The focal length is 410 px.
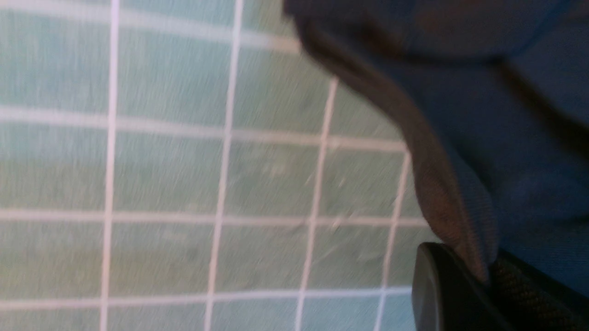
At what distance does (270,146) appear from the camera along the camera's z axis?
192 mm

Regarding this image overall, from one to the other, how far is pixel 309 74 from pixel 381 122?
0.044 metres

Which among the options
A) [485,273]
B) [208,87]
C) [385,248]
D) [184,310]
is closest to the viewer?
[485,273]

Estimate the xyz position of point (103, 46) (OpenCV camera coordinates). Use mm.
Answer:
(-74, -48, 162)

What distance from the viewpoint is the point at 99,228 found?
18.1 centimetres

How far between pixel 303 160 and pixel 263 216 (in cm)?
3.3

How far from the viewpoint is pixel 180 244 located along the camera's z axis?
19.3 cm

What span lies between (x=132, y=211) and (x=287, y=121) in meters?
0.079

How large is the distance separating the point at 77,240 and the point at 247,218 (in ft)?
0.242

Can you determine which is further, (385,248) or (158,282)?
(385,248)

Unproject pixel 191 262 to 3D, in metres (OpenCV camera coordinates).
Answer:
(-0.049, 0.043, 0.197)

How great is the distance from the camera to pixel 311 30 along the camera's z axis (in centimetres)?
18.3

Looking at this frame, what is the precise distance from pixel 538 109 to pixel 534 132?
0.012 m

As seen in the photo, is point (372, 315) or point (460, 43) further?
point (372, 315)

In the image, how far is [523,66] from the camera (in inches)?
8.10

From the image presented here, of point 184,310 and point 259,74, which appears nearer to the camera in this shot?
point 259,74

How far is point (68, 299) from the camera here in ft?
0.607

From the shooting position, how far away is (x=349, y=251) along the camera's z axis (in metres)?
0.220

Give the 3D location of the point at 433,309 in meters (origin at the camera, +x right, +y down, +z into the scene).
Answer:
(0.030, 0.030, 0.090)

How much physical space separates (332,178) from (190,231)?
72 mm

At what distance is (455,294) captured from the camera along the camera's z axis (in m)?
0.092

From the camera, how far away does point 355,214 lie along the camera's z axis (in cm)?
21.5

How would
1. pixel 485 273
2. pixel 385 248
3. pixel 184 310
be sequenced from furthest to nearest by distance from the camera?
pixel 385 248 > pixel 184 310 > pixel 485 273
